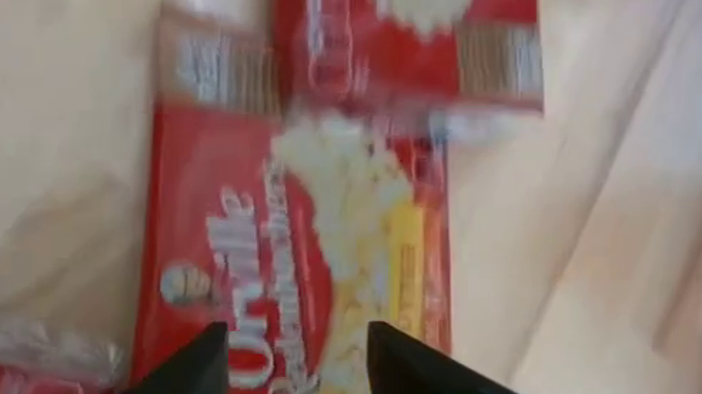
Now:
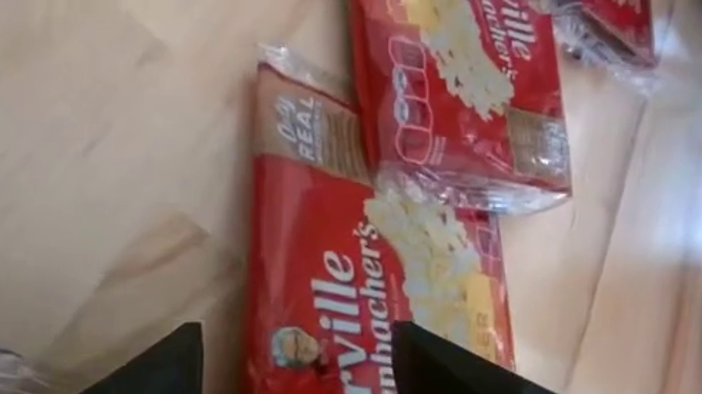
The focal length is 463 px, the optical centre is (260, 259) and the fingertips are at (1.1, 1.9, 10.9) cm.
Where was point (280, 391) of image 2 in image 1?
[166, 324]
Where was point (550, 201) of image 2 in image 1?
[516, 122]
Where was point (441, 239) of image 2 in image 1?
[364, 170]
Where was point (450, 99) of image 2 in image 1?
[381, 20]
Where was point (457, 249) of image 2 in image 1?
[383, 180]
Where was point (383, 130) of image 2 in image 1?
[295, 62]
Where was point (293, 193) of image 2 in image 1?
[192, 135]
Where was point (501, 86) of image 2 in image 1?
[450, 3]
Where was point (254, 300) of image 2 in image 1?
[147, 244]
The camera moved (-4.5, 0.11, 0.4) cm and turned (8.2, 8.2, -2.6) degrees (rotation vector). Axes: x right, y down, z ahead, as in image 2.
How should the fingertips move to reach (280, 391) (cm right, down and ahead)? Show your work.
Match in image 1: (166, 324)
Lens distortion: small
Corrected for the turn = (166, 324) rotated by (-8.2, -8.2, 2.6) degrees = (85, 392)
Shift in x = 85 - 280 = -195 px
Pixels from centre = 85 - 260 = -175 px
Depth = (focal length * move right - pixels from centre * move ahead) / shift = (463 * (-4.5) - (-175) * 0.4) / (-195) = (-2083.5 - (-70)) / (-195) = -2013.5 / (-195) = 10.3 cm
Right of the camera = (x - centre x) * depth / focal length = (280 - 260) * 10.3 / 463 = 0.4 cm
Down from the camera = (y - centre y) * depth / focal length = (391 - 259) * 10.3 / 463 = 2.9 cm
Offset = (right, down, depth) - fingertips = (0.4, 2.9, 10.3) - (1.1, 1.9, 10.9) = (-0.7, 1.0, -0.6) cm
Between the fingers? yes
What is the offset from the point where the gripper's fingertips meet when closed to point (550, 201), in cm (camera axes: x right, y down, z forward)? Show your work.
Match in image 1: (516, 122)
Lens distortion: small
Corrected for the turn = (516, 122) rotated by (-8.2, -8.2, 2.6) degrees = (433, 207)
Shift in x = 433 - 550 = -117 px
Pixels from centre = 433 - 260 = 173 px
Depth = (focal length * move right - pixels from centre * move ahead) / shift = (463 * (-4.5) - 173 * 0.4) / (-117) = (-2083.5 - 69.2) / (-117) = -2152.7 / (-117) = 18.4 cm
Right of the camera = (x - centre x) * depth / focal length = (550 - 260) * 18.4 / 463 = 11.5 cm
Down from the camera = (y - centre y) * depth / focal length = (201 - 259) * 18.4 / 463 = -2.3 cm
Offset = (right, down, depth) - fingertips = (11.5, -2.3, 18.4) - (1.1, 1.9, 10.9) = (10.4, -4.2, 7.5) cm
Between the fingers? no
